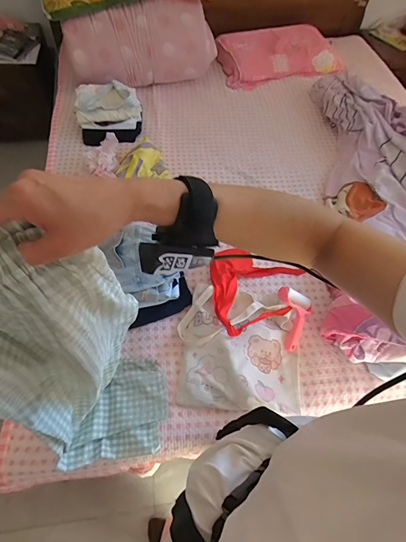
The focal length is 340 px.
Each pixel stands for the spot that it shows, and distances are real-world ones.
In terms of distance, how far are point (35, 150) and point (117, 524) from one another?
68.96 inches

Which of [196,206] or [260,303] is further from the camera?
[260,303]

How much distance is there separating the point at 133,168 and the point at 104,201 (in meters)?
1.07

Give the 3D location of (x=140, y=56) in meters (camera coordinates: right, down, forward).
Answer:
(-0.284, -0.978, 1.519)

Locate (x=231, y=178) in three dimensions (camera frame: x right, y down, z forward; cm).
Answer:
(11.8, -37.8, 135.6)

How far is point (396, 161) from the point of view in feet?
3.91

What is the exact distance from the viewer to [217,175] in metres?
1.36

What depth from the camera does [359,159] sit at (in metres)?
1.32

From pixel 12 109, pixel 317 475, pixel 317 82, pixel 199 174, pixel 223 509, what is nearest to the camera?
pixel 317 475

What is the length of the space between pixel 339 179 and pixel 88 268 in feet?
4.21

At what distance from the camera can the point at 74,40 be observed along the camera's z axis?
1.43m

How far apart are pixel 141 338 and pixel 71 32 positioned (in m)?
1.34

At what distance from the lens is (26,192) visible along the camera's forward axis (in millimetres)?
242

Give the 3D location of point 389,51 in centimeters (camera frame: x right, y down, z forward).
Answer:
(118.2, -138.5, 207.9)

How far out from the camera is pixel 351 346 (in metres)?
0.89

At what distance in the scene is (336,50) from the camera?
1852mm

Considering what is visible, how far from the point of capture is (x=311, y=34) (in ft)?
5.82

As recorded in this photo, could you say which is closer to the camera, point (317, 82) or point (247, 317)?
point (247, 317)

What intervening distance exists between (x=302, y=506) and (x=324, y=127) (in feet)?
5.24

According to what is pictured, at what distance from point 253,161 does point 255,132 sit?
0.643 feet

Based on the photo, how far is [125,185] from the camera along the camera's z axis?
0.26 meters

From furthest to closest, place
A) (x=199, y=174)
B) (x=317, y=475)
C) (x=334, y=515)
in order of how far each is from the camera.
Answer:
1. (x=199, y=174)
2. (x=317, y=475)
3. (x=334, y=515)

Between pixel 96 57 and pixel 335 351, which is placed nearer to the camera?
pixel 335 351
